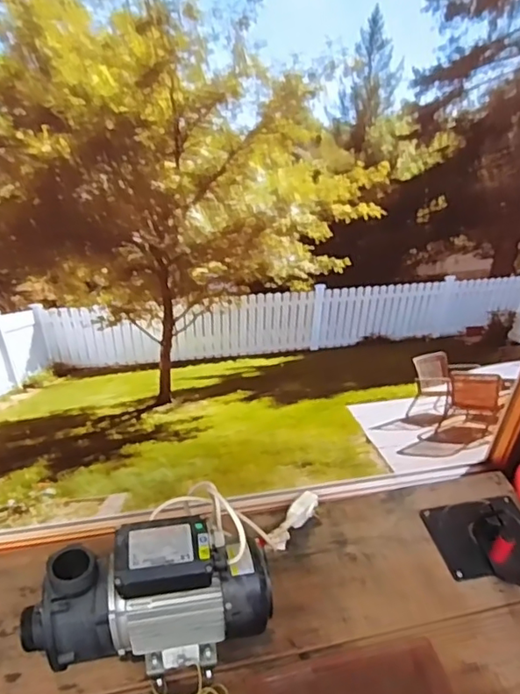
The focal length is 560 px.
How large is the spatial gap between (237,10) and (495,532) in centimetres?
87.1

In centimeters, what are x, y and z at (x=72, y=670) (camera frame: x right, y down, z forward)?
(-28.4, 48.9, 81.3)

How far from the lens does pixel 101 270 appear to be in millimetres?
740

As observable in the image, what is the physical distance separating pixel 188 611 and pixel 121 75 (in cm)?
64.2

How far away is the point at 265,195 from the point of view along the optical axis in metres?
0.73

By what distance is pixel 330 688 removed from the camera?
2.566 feet

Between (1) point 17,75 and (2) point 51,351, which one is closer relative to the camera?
(1) point 17,75

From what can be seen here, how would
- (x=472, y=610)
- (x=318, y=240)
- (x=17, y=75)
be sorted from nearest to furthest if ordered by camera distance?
(x=17, y=75) → (x=318, y=240) → (x=472, y=610)

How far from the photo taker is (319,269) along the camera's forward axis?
0.81 m

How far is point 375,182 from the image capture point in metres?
0.75

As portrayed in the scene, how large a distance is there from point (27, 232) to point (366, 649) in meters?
0.76

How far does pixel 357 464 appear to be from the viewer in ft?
3.44

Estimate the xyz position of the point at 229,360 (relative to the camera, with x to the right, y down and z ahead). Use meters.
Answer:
(-0.046, 0.022, 0.858)

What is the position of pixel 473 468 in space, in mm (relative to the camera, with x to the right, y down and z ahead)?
(437, 247, 1120)

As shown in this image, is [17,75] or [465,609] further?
[465,609]

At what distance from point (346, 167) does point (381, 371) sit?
1.136ft

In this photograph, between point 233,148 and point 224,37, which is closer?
point 224,37

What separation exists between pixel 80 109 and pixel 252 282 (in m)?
0.29

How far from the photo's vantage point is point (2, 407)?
0.82m

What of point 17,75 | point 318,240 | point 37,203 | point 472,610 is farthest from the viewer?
point 472,610

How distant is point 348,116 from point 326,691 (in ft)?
2.56

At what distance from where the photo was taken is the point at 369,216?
780mm

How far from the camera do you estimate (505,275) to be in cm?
88.2
